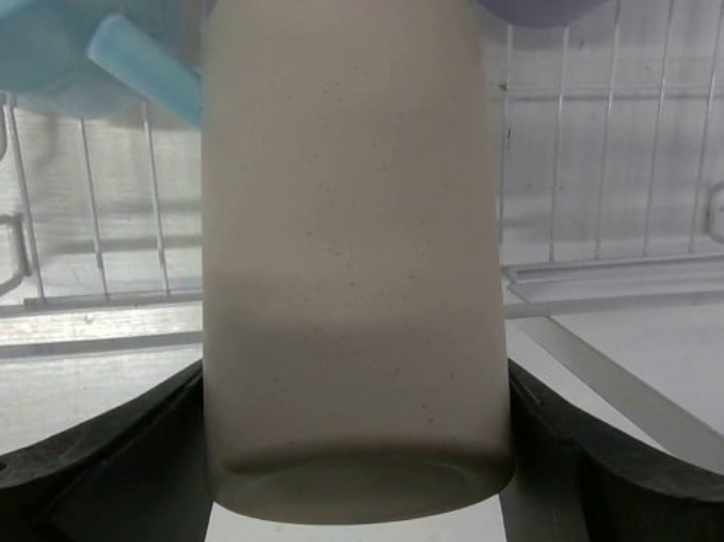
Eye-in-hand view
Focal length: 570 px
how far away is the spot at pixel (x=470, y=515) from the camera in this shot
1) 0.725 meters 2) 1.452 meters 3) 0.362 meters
3) 0.362 meters
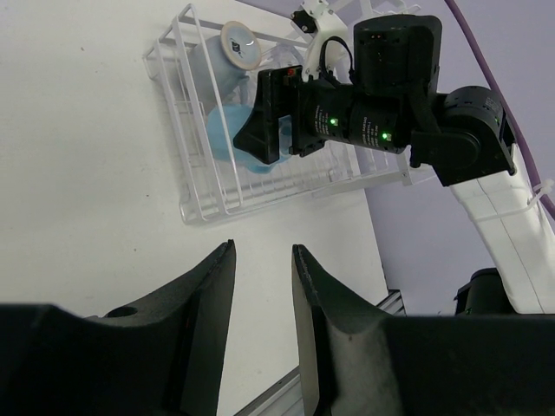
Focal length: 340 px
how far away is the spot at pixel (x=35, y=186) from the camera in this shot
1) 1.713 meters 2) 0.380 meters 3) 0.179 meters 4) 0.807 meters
2) 0.380 meters
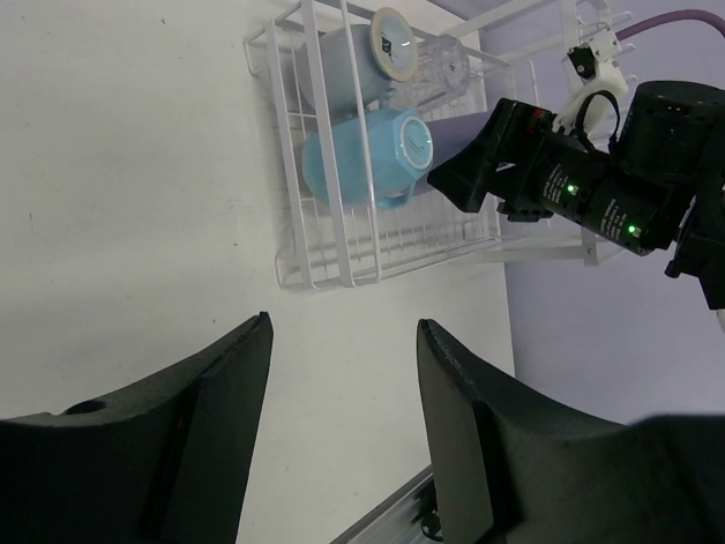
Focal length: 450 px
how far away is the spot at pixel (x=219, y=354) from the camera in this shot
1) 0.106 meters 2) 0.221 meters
1) 0.106 meters
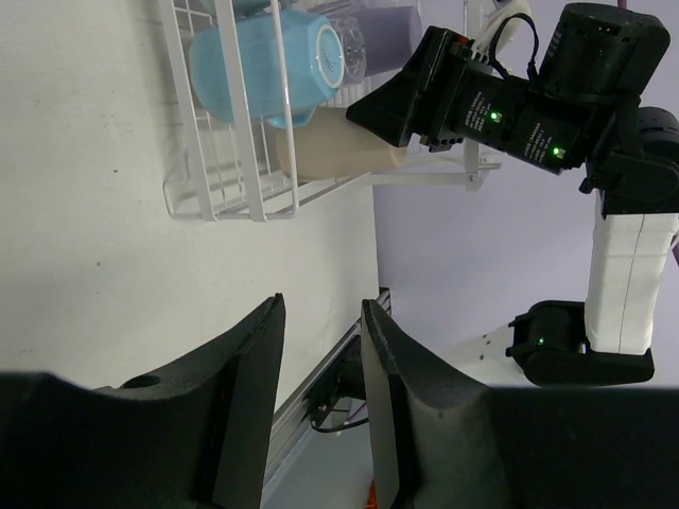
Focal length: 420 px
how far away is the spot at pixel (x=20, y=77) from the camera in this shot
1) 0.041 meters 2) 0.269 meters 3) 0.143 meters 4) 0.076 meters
2) 0.269 meters
